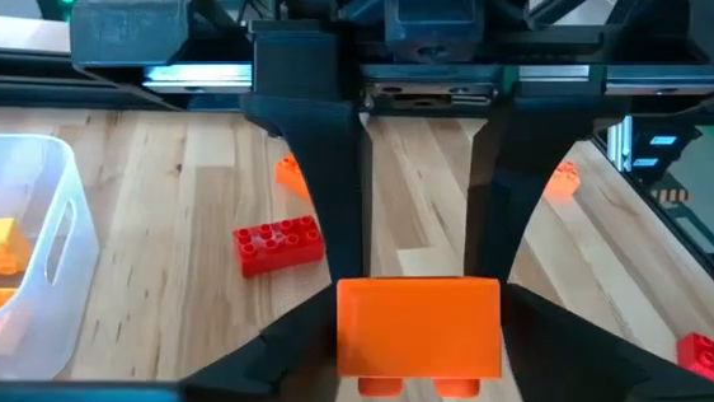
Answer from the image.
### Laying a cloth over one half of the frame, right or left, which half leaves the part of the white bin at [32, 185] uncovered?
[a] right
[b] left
a

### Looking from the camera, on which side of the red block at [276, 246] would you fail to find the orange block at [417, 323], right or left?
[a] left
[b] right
a

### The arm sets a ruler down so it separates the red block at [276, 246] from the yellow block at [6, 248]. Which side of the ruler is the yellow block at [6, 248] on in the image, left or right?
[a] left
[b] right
a

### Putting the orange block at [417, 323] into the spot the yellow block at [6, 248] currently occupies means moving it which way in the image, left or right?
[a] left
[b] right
a

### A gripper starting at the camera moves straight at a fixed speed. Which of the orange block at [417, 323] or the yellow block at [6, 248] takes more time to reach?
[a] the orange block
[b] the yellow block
b

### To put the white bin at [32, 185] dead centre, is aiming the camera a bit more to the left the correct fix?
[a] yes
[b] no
a

